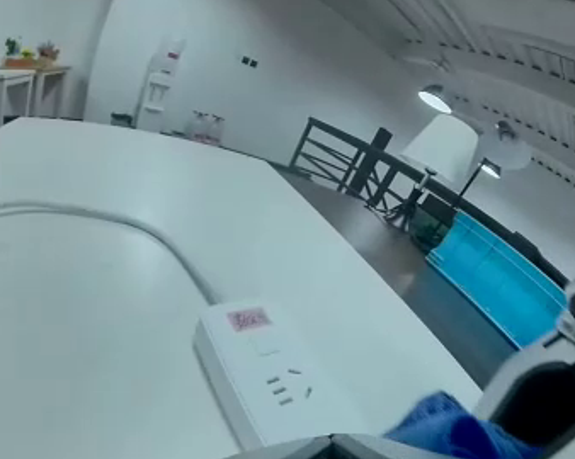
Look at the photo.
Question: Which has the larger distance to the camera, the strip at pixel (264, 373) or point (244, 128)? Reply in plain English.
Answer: In terms of distance to the camera, between the strip at pixel (264, 373) and point (244, 128) the larger belongs to point (244, 128).

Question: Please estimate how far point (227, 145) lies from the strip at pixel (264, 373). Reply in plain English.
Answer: The straight-line distance between point (227, 145) and the strip at pixel (264, 373) is 12.7 ft.

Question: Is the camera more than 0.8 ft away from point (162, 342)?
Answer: no

